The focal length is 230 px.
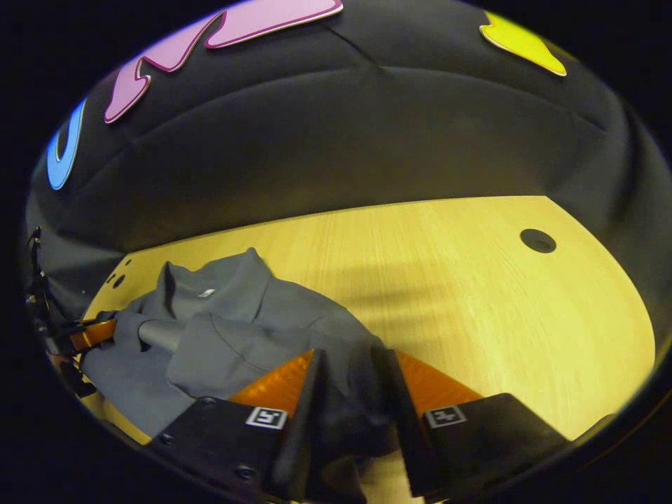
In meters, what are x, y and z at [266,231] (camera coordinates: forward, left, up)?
(0.352, 0.113, 0.038)

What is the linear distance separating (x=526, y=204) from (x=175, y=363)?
555mm

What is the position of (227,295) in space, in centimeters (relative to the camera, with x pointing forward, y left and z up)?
(24.1, 12.9, -5.8)

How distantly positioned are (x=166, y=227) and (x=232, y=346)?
0.359 meters

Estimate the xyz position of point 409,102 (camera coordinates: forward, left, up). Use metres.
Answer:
(0.192, -0.080, 0.195)

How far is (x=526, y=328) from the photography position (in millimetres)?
138

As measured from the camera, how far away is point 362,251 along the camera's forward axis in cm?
26.9

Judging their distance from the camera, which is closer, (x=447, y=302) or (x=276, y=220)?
(x=447, y=302)

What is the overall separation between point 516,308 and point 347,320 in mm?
166

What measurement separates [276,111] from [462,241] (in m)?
0.284

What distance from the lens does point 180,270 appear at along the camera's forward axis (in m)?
0.299

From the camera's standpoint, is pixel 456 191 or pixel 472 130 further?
pixel 456 191

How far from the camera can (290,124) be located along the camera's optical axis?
22.1 cm

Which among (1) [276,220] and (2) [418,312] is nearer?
(2) [418,312]

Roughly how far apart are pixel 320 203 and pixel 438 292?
0.225 m

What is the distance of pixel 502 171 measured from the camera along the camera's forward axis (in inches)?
10.13

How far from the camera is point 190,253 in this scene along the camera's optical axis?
0.362 meters

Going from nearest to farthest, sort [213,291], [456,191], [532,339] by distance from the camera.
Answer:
[532,339] < [213,291] < [456,191]

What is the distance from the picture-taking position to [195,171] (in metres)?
0.265

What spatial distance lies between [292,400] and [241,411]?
0.084ft

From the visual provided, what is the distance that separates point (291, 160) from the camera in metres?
0.267

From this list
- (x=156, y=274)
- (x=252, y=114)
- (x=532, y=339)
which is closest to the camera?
(x=532, y=339)

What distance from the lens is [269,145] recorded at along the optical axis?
246 mm
